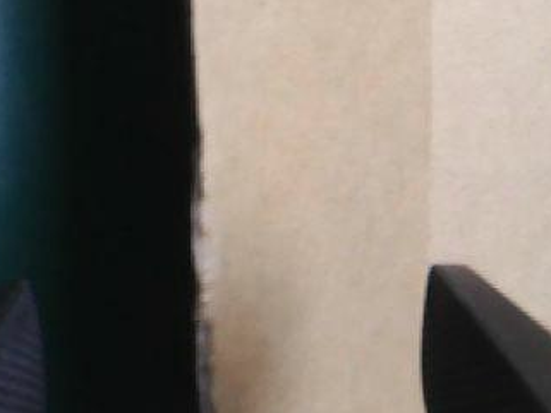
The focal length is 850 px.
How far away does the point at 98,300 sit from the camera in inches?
6.29

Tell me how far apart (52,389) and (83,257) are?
24 millimetres

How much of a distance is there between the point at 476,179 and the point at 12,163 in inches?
4.94

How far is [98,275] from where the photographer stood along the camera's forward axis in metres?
0.159

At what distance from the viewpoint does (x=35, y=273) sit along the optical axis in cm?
15.1

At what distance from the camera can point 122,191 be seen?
0.160m

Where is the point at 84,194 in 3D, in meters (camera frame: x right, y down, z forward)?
(-0.035, -0.002, 0.155)

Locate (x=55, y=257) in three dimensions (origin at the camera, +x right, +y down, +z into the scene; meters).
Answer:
(-0.040, 0.009, 0.153)

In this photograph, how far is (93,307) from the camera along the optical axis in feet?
0.522

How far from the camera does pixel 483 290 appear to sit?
0.110 metres

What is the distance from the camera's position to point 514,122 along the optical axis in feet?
0.759

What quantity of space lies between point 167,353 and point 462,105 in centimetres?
9.9

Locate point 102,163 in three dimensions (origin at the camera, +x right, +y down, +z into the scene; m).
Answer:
(-0.032, -0.008, 0.156)

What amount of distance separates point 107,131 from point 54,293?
31 millimetres

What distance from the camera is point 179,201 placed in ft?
0.551

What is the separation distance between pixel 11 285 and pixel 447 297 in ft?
0.188

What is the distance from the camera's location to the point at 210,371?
128 millimetres
